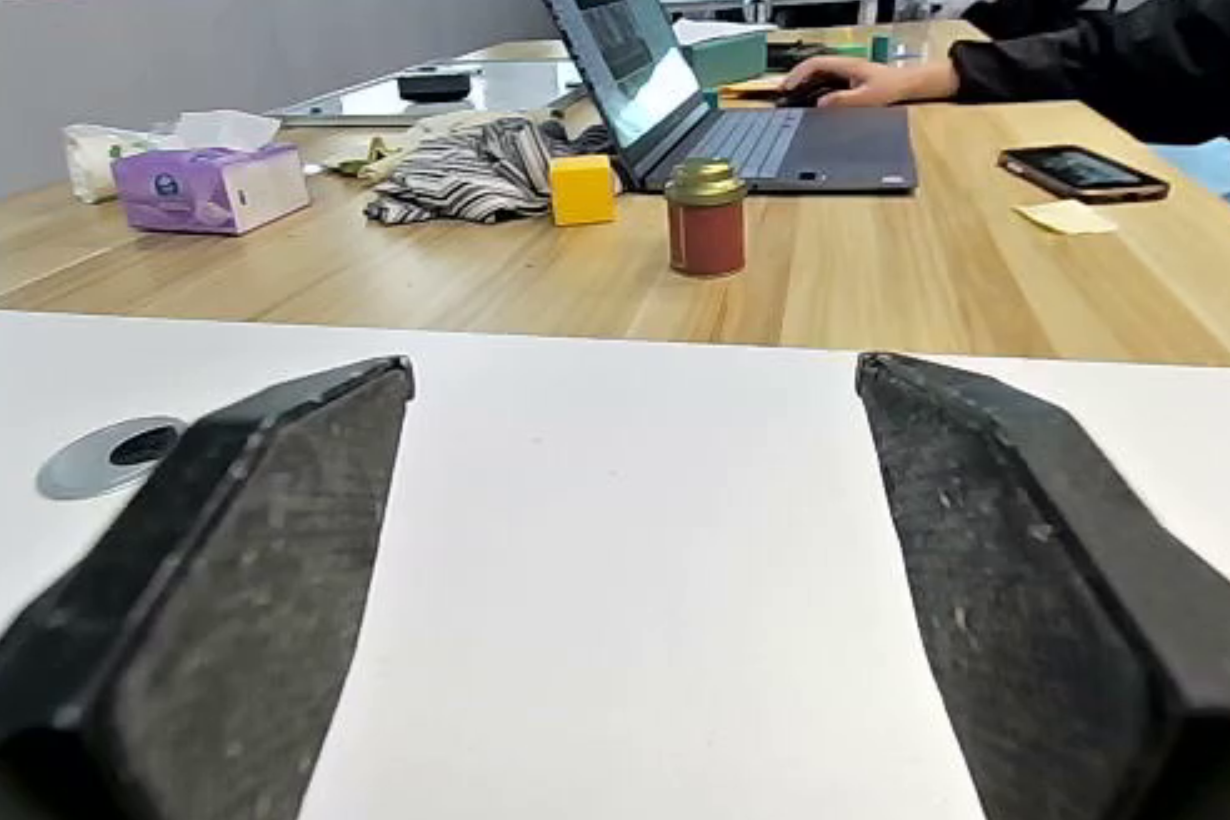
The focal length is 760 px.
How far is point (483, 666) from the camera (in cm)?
23.1
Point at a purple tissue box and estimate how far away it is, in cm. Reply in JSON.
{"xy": [221, 191], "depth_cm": 64.4}
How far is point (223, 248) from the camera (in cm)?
65.0
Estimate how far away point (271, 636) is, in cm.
6.6
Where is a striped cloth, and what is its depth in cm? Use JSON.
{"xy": [483, 176], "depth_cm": 67.5}
